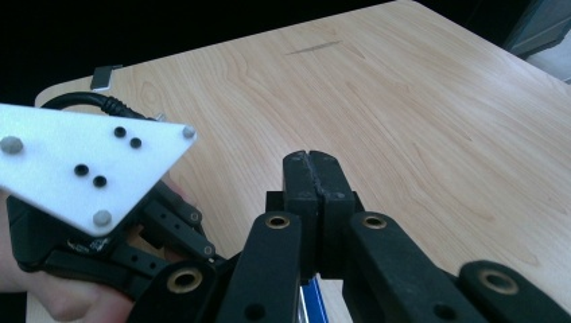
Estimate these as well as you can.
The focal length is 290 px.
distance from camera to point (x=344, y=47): 41.9 cm.
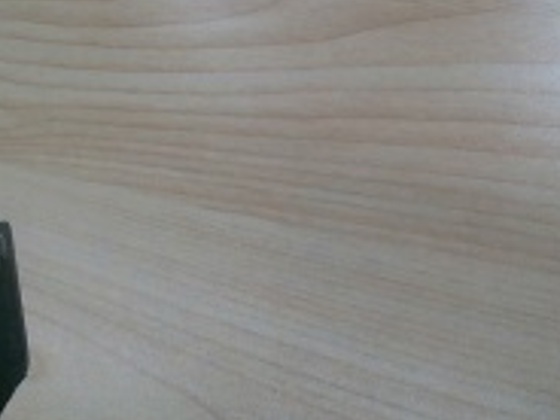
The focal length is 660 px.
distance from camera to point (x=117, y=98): 18.7 cm.
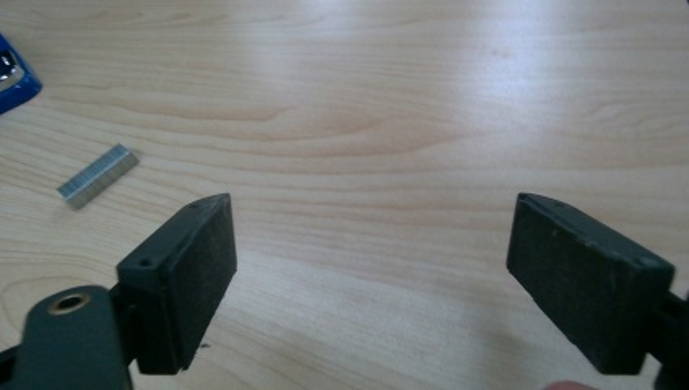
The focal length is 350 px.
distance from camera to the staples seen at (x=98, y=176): 17.2 cm.
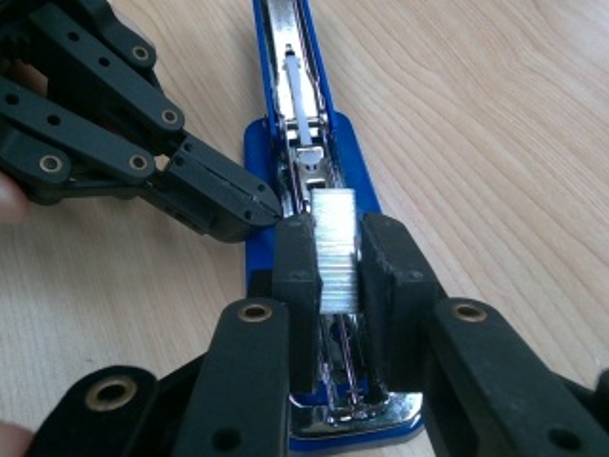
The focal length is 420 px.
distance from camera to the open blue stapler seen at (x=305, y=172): 14.5 cm.
